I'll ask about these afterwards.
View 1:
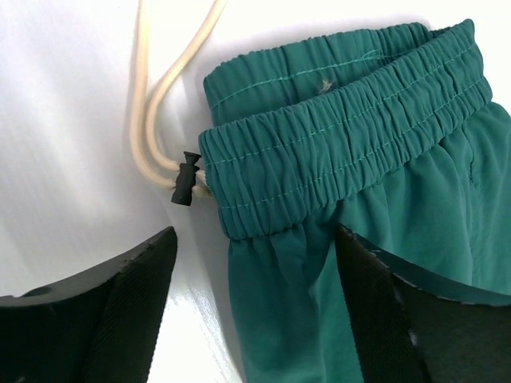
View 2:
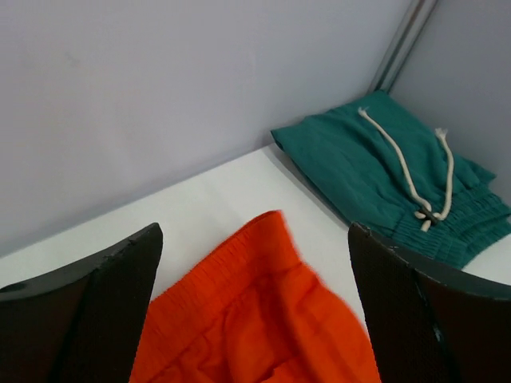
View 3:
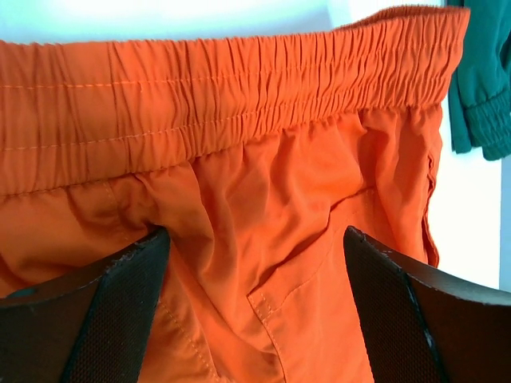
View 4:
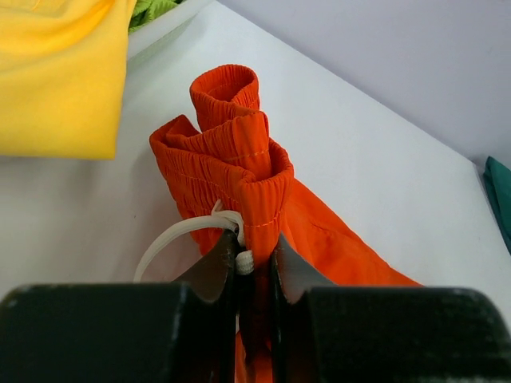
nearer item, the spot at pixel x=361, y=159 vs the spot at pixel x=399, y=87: The spot at pixel x=361, y=159
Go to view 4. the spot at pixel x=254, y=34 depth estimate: 49.8 cm
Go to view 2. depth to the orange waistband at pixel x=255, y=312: 27.1 cm
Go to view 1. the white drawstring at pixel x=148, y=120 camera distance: 13.7 cm
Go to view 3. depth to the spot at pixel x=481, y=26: 32.2 cm
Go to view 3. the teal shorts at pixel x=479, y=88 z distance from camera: 34.5 cm
